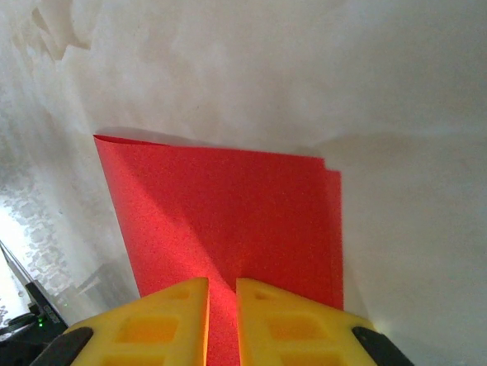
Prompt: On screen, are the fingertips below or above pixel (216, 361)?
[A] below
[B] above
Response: [B]

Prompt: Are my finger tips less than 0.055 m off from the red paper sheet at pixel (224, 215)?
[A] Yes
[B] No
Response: [A]

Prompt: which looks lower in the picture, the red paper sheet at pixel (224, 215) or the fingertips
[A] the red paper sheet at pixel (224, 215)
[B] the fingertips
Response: [B]

